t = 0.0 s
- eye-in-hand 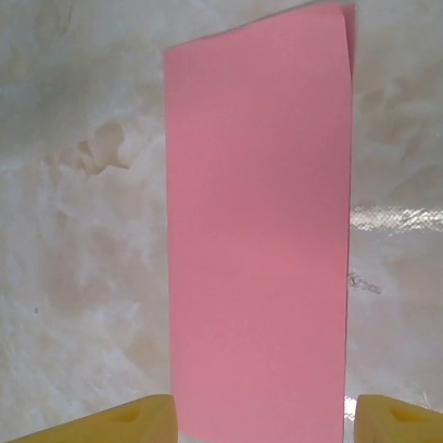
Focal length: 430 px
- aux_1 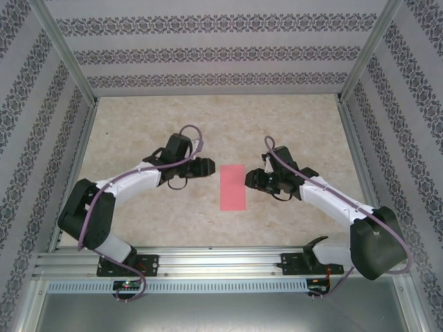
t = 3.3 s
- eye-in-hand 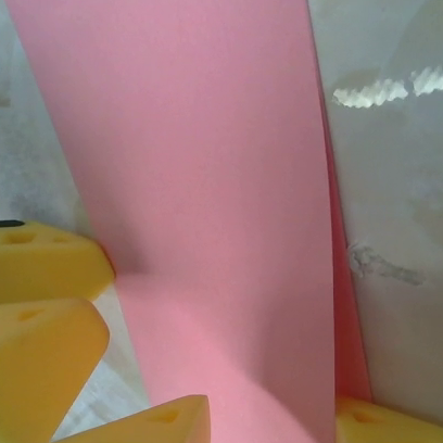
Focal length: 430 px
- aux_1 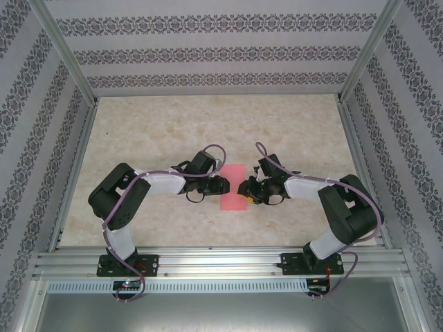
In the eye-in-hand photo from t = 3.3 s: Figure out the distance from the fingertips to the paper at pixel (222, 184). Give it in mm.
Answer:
Approximately 51 millimeters
